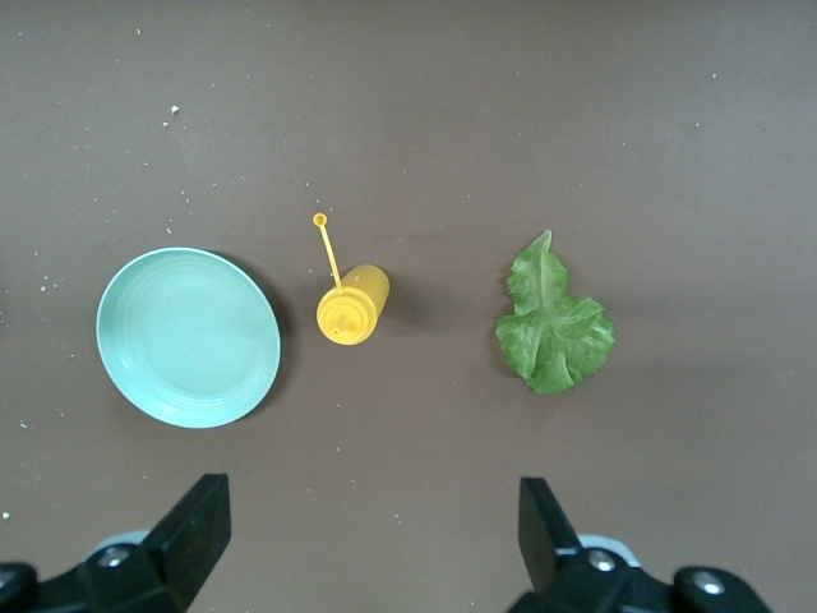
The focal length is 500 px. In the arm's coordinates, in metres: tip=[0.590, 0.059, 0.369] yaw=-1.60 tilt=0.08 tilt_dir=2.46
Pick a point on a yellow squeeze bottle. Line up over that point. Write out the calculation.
Yellow squeeze bottle: pixel (350, 309)
Where the gripper would land: (414, 302)
Error right in the image ≈ -0.044 m
Error up in the image ≈ 0.022 m
Image right, in the arm's axes = (cos(yaw), sin(yaw)) = (cos(-1.60), sin(-1.60)) = (-0.029, -1.000)
Image up, in the arm's axes = (-sin(yaw), cos(yaw)) = (1.000, -0.029)
Move = error right * image right + error up * image up = -0.044 * (-0.029, -1.000) + 0.022 * (1.000, -0.029) = (0.023, 0.043) m
Target = tip + move = (0.590, 0.059) + (0.023, 0.043) = (0.613, 0.102) m
Distance to move = sqrt(0.023^2 + 0.043^2) = 0.049 m
Lined up before the move (within 0.02 m)? 0.049 >= 0.02, so no
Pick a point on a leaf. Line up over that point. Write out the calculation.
Leaf: pixel (557, 339)
Where the gripper would land: (414, 302)
Error right in the image ≈ 0.151 m
Error up in the image ≈ -0.038 m
Image right, in the arm's axes = (cos(yaw), sin(yaw)) = (cos(-1.60), sin(-1.60)) = (-0.029, -1.000)
Image up, in the arm's axes = (-sin(yaw), cos(yaw)) = (1.000, -0.029)
Move = error right * image right + error up * image up = 0.151 * (-0.029, -1.000) + (-0.038) * (1.000, -0.029) = (-0.042, -0.150) m
Target = tip + move = (0.590, 0.059) + (-0.042, -0.150) = (0.548, -0.091) m
Distance to move = sqrt((-0.042)^2 + (-0.150)^2) = 0.156 m
Lined up before the move (within 0.02 m)? 0.156 >= 0.02, so no
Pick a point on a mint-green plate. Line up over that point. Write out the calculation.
Mint-green plate: pixel (188, 339)
Where the gripper would land: (414, 302)
Error right in the image ≈ -0.249 m
Error up in the image ≈ -0.038 m
Image right, in the arm's axes = (cos(yaw), sin(yaw)) = (cos(-1.60), sin(-1.60)) = (-0.029, -1.000)
Image up, in the arm's axes = (-sin(yaw), cos(yaw)) = (1.000, -0.029)
Move = error right * image right + error up * image up = -0.249 * (-0.029, -1.000) + (-0.038) * (1.000, -0.029) = (-0.031, 0.250) m
Target = tip + move = (0.590, 0.059) + (-0.031, 0.250) = (0.559, 0.309) m
Distance to move = sqrt((-0.031)^2 + 0.250^2) = 0.252 m
Lined up before the move (within 0.02 m)? 0.252 >= 0.02, so no
